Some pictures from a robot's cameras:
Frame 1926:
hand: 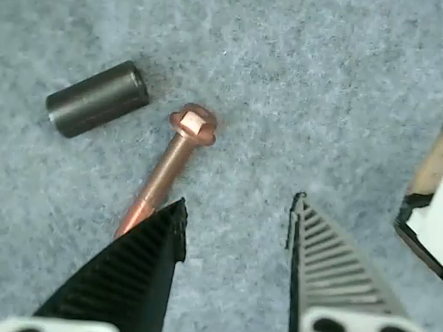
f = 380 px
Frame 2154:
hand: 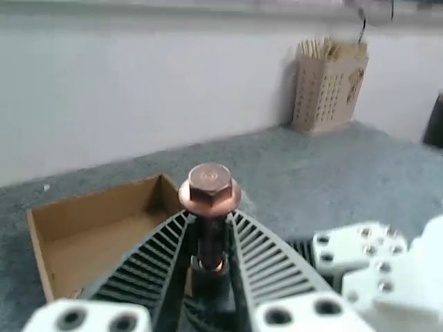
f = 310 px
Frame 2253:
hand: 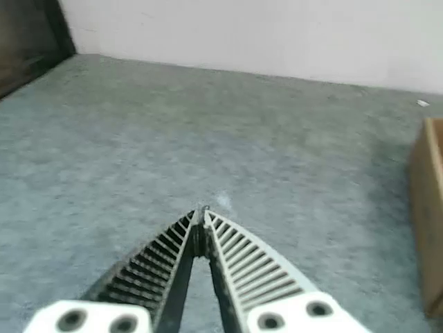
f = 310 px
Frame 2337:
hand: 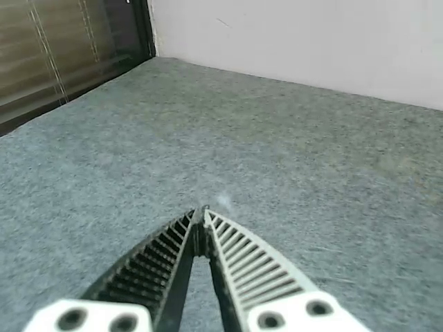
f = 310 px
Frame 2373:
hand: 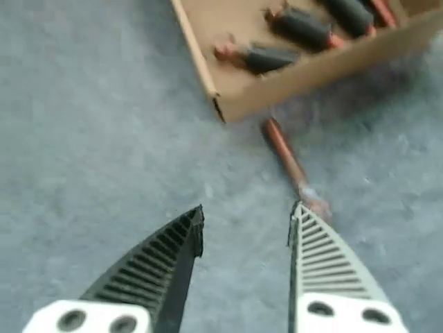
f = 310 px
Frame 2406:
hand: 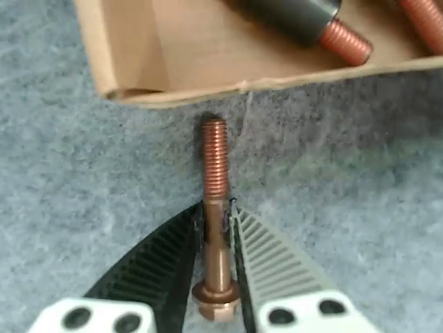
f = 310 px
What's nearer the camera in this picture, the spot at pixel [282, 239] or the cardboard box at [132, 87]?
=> The cardboard box at [132, 87]
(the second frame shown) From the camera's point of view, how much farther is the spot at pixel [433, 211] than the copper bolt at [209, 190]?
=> Approx. 328 millimetres
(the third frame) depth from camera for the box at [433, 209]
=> Approx. 209 millimetres
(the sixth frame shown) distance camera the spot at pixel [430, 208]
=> Approx. 121 millimetres
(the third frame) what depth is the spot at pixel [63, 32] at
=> Approx. 542 millimetres
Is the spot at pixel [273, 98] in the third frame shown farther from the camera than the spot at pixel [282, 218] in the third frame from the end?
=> Yes
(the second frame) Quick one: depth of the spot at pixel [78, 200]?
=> Approx. 339 millimetres
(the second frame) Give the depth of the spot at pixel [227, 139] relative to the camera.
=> Approx. 609 millimetres
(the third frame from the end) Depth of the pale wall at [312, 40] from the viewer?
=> Approx. 433 millimetres
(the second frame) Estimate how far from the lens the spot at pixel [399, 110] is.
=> Approx. 865 millimetres
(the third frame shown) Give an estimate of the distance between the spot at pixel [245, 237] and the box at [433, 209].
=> Approx. 167 millimetres
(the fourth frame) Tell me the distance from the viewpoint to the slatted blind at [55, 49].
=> Approx. 489 millimetres
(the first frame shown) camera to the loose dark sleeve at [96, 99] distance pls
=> Approx. 136 millimetres
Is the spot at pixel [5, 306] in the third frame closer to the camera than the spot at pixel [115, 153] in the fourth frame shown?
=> Yes
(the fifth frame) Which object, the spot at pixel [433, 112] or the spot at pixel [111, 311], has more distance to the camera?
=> The spot at pixel [433, 112]
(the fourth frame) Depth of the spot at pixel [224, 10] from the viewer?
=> Approx. 478 millimetres
